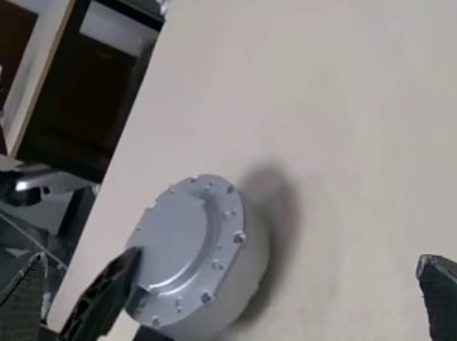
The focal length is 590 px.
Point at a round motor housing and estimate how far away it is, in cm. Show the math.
Pixel: (201, 240)
Endpoints: (155, 330), (236, 190)
Span in pixels = sqrt((236 - 155)**2 + (330 - 190)**2) = 162 px
Real span ~ 8.5 cm
Distance = focal length * real span / span in pixels = 590 * 8.5 / 162 = 31.0 cm
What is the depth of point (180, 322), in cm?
29.9
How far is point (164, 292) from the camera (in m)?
0.313
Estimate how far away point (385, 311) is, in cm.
23.1
